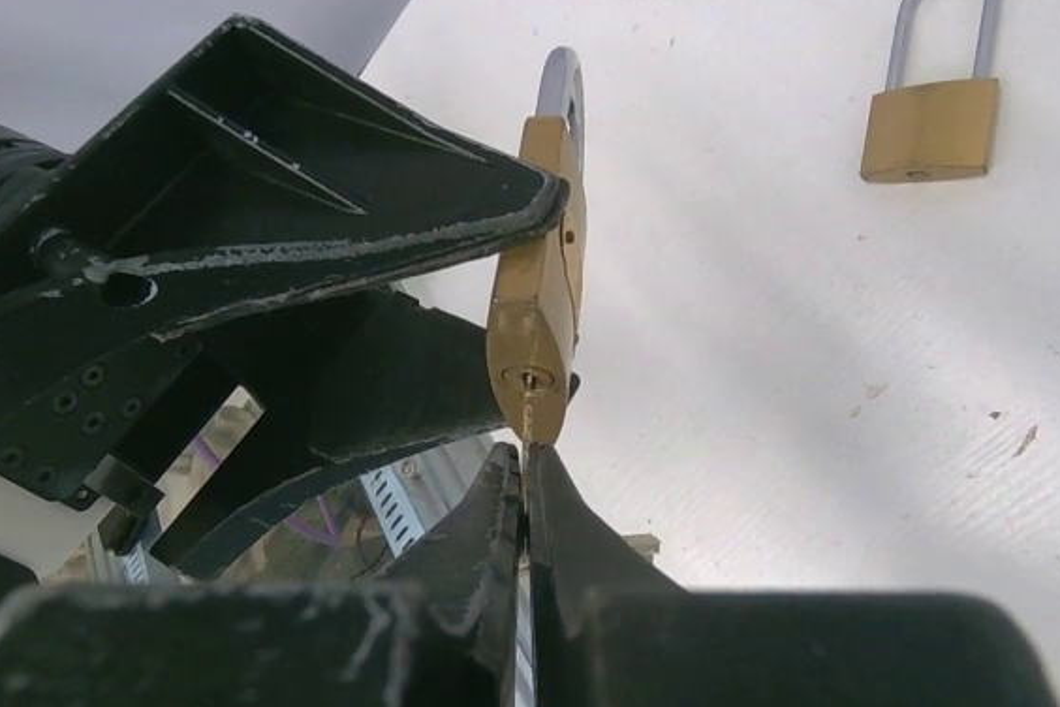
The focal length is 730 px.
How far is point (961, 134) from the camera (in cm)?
34.6
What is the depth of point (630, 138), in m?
0.488
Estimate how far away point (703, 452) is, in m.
0.415
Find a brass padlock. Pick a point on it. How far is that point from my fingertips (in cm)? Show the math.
Where the fingertips would meet: at (525, 458), depth ≈ 14.9 cm
Brass padlock: at (929, 130), depth ≈ 35.5 cm
Ahead = object depth - fingertip depth = 35.5 - 14.9 = 20.6 cm
Right of the fingertips ≈ 19.5 cm
Down from the fingertips ≈ -13.6 cm
Total distance = √(ahead² + right² + down²) = √(20.6² + 19.5² + (-13.6)²) = 31.5 cm
